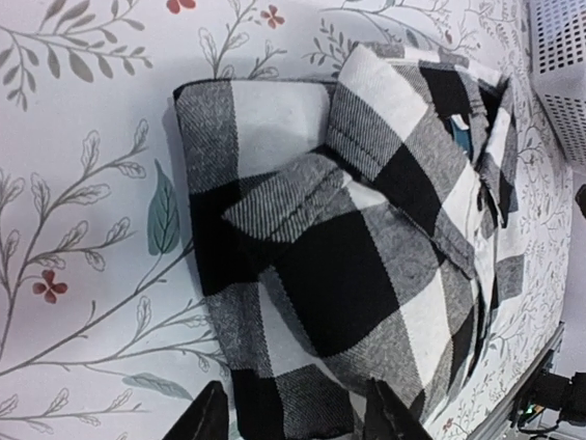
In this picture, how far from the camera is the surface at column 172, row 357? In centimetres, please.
It's about 13.4 centimetres away.
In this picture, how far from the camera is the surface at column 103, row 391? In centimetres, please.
It's about 11.6 centimetres away.
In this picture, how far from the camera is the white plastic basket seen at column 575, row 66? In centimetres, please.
It's about 28.6 centimetres away.
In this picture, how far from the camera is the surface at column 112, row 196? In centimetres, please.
It's about 11.7 centimetres away.
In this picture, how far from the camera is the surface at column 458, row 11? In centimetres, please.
It's about 24.5 centimetres away.
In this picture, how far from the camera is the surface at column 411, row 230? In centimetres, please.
It's about 13.2 centimetres away.
